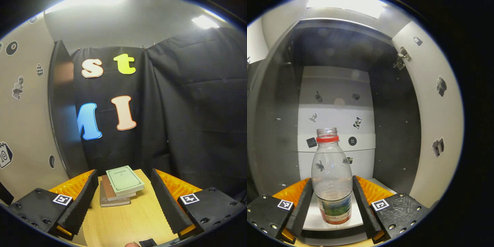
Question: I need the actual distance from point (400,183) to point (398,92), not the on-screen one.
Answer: 14 inches

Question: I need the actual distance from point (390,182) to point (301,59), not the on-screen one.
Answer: 29 inches

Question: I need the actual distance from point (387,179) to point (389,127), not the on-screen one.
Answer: 10 inches

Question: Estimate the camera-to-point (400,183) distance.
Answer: 13 inches

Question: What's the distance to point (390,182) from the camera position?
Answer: 15 inches

